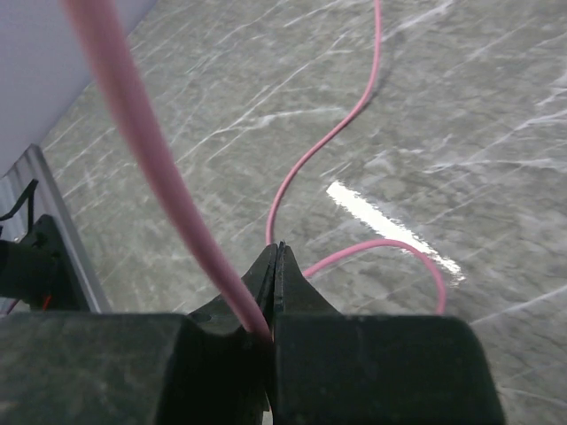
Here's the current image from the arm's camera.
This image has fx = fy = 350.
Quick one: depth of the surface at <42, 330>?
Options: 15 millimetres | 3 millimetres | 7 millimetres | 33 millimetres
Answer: 33 millimetres
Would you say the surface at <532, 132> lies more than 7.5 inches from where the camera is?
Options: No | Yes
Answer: Yes
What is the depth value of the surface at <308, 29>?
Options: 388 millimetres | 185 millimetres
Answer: 388 millimetres
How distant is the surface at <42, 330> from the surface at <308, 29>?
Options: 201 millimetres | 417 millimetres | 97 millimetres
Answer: 417 millimetres
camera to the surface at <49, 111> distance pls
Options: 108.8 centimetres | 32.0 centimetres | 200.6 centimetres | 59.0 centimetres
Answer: 59.0 centimetres
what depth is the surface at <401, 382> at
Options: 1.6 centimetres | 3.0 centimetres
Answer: 3.0 centimetres
